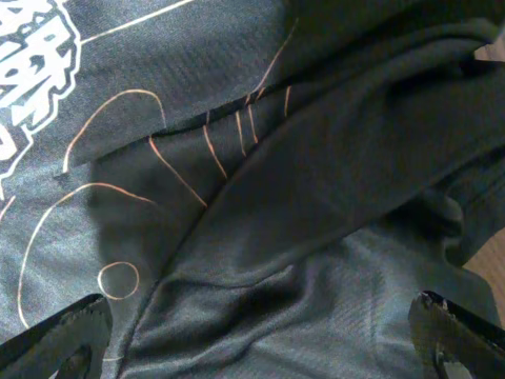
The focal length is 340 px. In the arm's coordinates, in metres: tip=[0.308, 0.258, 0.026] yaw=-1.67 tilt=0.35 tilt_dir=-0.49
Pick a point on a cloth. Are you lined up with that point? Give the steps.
Cloth: at (241, 163)
Where the gripper would land: (250, 284)
Offset right in the image ≈ -0.004 m
Offset up in the image ≈ 0.041 m
Image right, in the arm's axes = (cos(yaw), sin(yaw)) = (cos(-1.67), sin(-1.67)) = (-0.099, -0.995)
Image up, in the arm's axes = (-sin(yaw), cos(yaw)) = (0.995, -0.099)
Move = offset right × image right + offset up × image up = -0.004 × (-0.099, -0.995) + 0.041 × (0.995, -0.099) = (0.041, 0.000) m
New position = tip + move = (0.308, 0.258) + (0.041, 0.000) = (0.349, 0.258) m
Length of the move = √(0.041² + 0.000²) = 0.041 m
Lined up (within 0.02 m)? 0.041 ≥ 0.02, so no
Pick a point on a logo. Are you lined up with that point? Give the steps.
Logo: at (0, 43)
Where the gripper would land: (250, 284)
Offset right in the image ≈ -0.069 m
Offset up in the image ≈ 0.073 m
Image right, in the arm's axes = (cos(yaw), sin(yaw)) = (cos(-1.67), sin(-1.67)) = (-0.099, -0.995)
Image up, in the arm's axes = (-sin(yaw), cos(yaw)) = (0.995, -0.099)
Move = offset right × image right + offset up × image up = -0.069 × (-0.099, -0.995) + 0.073 × (0.995, -0.099) = (0.079, 0.061) m
New position = tip + move = (0.308, 0.258) + (0.079, 0.061) = (0.387, 0.319) m
Length of the move = √(0.079² + 0.061²) = 0.100 m
Lined up (within 0.02 m)? 0.100 ≥ 0.02, so no
